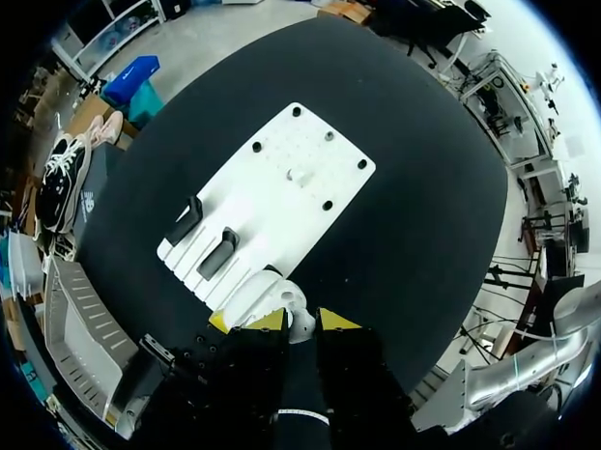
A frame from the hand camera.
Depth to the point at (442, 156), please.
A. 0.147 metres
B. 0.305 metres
B. 0.305 metres
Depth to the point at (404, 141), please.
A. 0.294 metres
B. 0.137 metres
A. 0.294 metres
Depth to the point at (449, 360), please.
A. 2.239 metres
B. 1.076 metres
B. 1.076 metres
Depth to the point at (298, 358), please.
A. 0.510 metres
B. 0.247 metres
B. 0.247 metres
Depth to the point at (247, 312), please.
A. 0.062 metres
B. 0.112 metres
B. 0.112 metres
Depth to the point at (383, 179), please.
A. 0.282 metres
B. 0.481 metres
A. 0.282 metres
